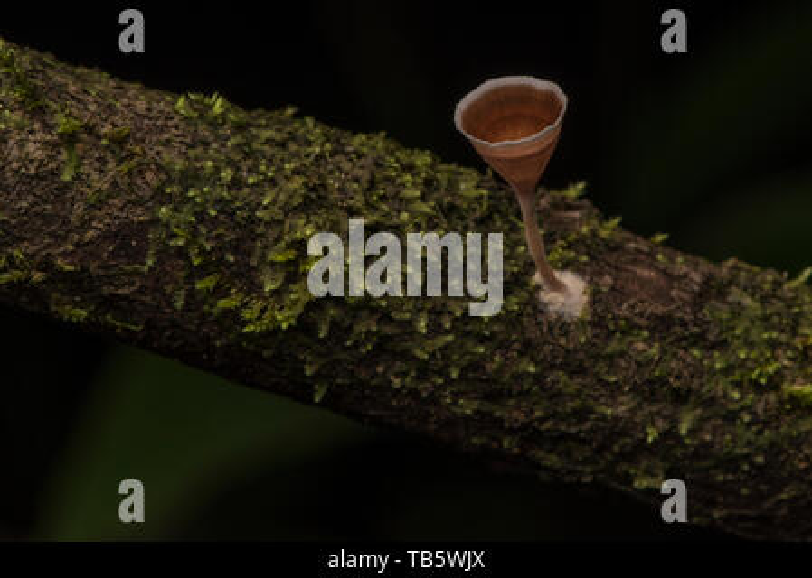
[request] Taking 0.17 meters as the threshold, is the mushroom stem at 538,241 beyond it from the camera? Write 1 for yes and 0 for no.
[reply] 1
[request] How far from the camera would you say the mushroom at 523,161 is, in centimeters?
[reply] From where the picture was taken, the mushroom at 523,161 is about 21.5 centimeters away.
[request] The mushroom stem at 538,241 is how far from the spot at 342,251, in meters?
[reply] The direct distance between the spot at 342,251 and the mushroom stem at 538,241 works out to 0.033 meters.
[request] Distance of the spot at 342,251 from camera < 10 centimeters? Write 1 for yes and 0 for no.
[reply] 0
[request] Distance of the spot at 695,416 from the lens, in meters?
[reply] Along the camera's viewing axis, the spot at 695,416 is 0.243 meters out.
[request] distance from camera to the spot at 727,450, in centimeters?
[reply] The spot at 727,450 appears at a camera distance of 24.4 centimeters.
